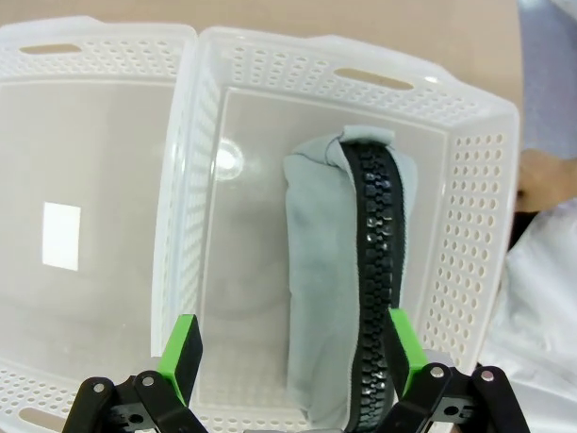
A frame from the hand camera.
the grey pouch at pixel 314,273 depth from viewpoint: 22.4 centimetres
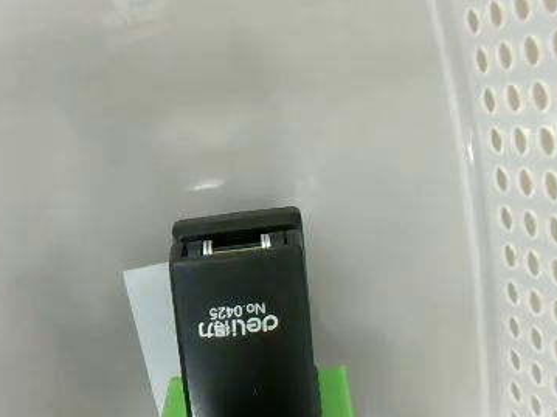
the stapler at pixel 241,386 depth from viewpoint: 10.6 centimetres
